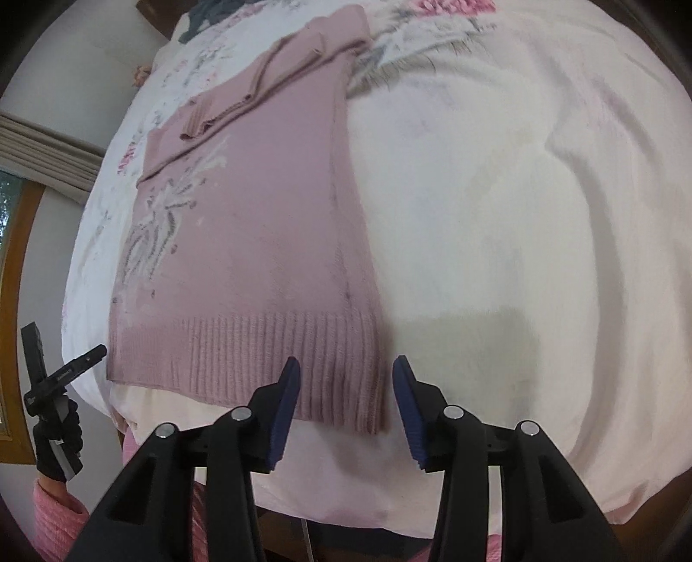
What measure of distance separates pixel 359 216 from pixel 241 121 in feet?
0.792

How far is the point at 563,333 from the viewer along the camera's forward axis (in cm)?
10.6

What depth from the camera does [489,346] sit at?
12.6cm

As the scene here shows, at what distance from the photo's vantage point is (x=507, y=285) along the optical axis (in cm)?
12.5

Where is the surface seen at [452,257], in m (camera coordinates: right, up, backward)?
(0.059, 0.021, -0.140)

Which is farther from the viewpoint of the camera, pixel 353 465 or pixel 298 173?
pixel 298 173

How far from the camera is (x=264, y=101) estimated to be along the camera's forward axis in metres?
0.258

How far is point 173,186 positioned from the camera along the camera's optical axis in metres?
0.300

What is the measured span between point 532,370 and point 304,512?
8.06 inches

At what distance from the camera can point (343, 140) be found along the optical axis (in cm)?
18.1

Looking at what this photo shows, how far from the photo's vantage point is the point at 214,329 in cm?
21.4

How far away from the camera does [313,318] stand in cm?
17.5

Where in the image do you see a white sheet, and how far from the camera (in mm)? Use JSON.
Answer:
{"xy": [518, 216], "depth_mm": 124}

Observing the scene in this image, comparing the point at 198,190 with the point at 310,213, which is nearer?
the point at 310,213

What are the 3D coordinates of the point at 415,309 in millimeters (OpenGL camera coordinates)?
(39, -8, -147)

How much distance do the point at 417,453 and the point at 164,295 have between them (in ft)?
0.960

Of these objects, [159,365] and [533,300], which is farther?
[159,365]

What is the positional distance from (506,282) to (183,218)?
1.051ft
